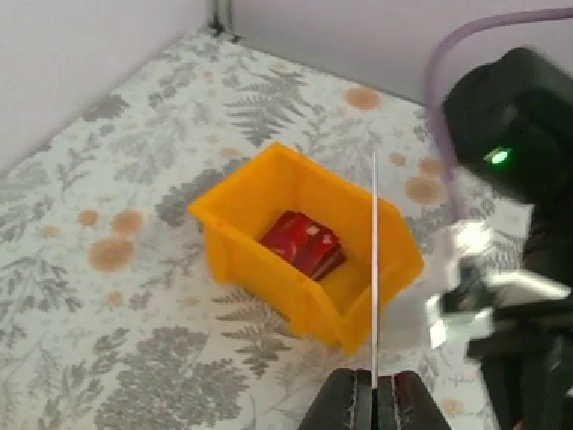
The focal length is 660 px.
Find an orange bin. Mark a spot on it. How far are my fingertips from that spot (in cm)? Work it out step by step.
Where the fingertips would meet: at (377, 406), depth ≈ 9.5 cm
Orange bin: at (279, 183), depth ≈ 63.6 cm
Forward = object depth - fingertip depth = 63.6 - 9.5 = 54.1 cm
Right of the fingertips ≈ -8.4 cm
Down from the fingertips ≈ -2.2 cm
Distance = √(forward² + right² + down²) = √(54.1² + (-8.4)² + (-2.2)²) = 54.8 cm
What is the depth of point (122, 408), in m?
0.501
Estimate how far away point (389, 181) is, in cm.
72.2
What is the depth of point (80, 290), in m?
0.575
